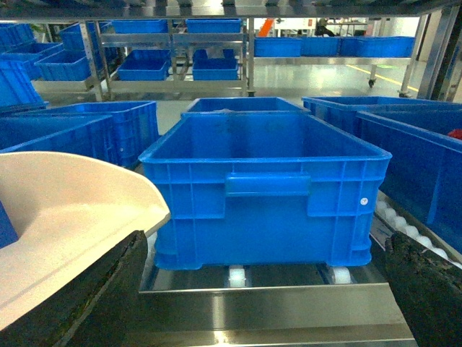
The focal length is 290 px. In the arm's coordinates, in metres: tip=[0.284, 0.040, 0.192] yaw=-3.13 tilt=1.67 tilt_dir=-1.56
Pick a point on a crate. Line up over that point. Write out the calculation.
Crate: pixel (263, 187)
Going straight down, the gripper lands: below the picture
Gap right in the picture ≈ 0.016 m
Gap up in the picture ≈ 0.227 m
Picture right, in the arm's axes = (cos(yaw), sin(yaw)) = (cos(-3.13), sin(-3.13)) = (-1.000, -0.012)
Picture up, in the arm's axes = (-sin(yaw), cos(yaw)) = (0.012, -1.000)
Move = gap right × picture right + gap up × picture up = 0.016 × (-1.000, -0.012) + 0.227 × (0.012, -1.000) = (-0.013, -0.227) m
New position = tip + move = (0.284, 0.040) + (-0.013, -0.227) = (0.271, -0.187) m
Distance to move = √((-0.013)² + (-0.227)²) = 0.227 m
Lined up before the move (within 0.02 m)? 0.227 ≥ 0.02, so no
